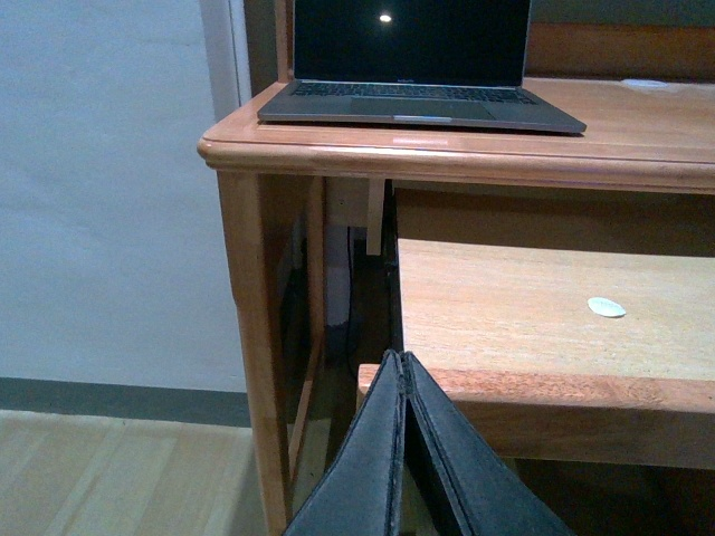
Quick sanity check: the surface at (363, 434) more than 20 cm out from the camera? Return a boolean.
False
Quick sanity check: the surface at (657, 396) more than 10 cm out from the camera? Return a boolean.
True
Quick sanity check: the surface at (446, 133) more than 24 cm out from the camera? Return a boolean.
True
